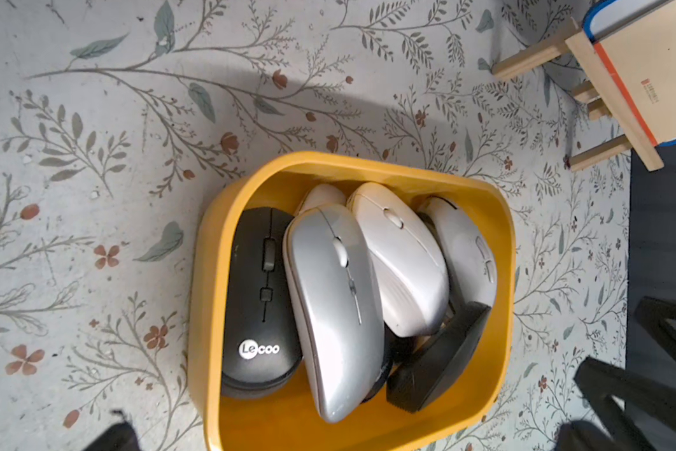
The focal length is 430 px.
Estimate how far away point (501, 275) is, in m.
0.331
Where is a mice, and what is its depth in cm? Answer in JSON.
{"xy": [330, 273], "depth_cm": 21.7}
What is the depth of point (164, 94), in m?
0.233
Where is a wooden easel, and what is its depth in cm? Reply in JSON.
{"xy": [598, 93], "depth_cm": 42.3}
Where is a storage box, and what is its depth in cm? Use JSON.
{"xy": [254, 441], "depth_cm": 24.3}
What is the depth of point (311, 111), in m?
0.292
